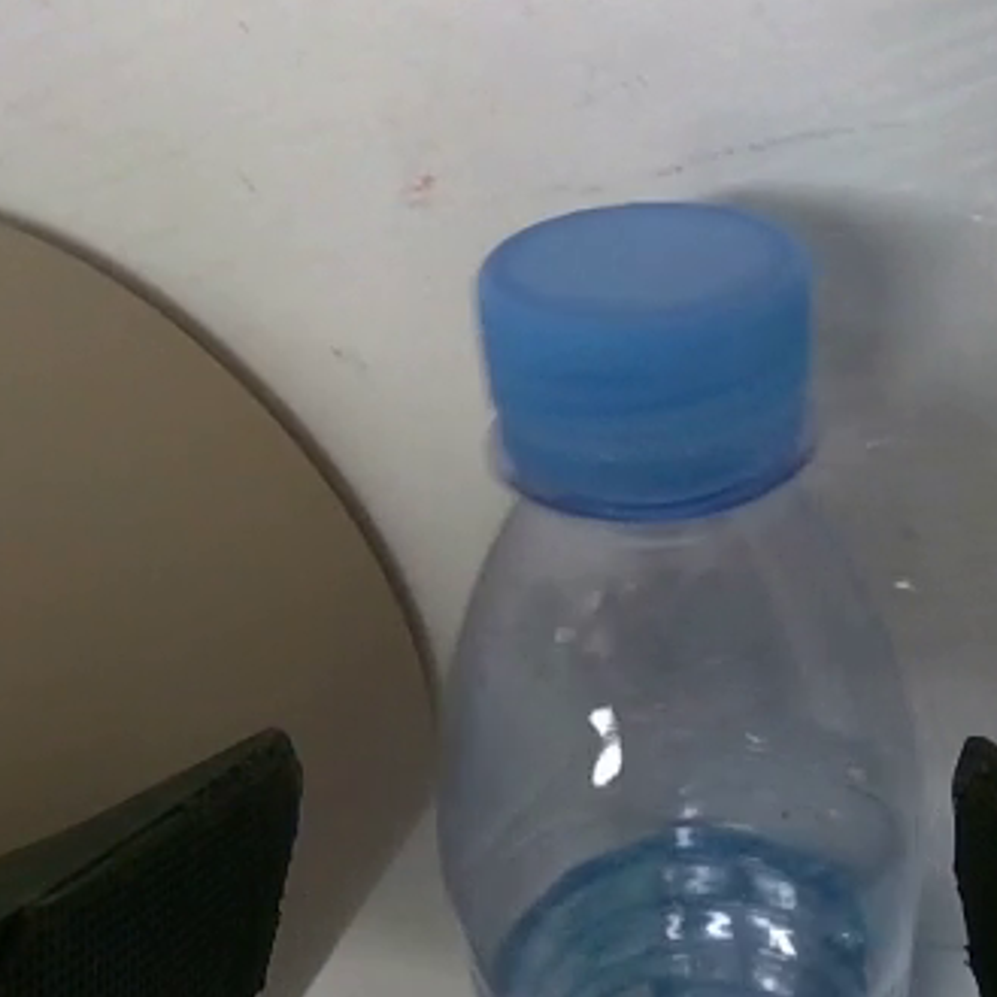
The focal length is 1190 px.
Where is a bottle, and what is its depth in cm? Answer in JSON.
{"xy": [683, 880], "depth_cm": 16.8}
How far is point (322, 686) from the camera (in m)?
0.177
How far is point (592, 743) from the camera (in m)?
0.172
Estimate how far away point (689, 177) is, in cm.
13.7
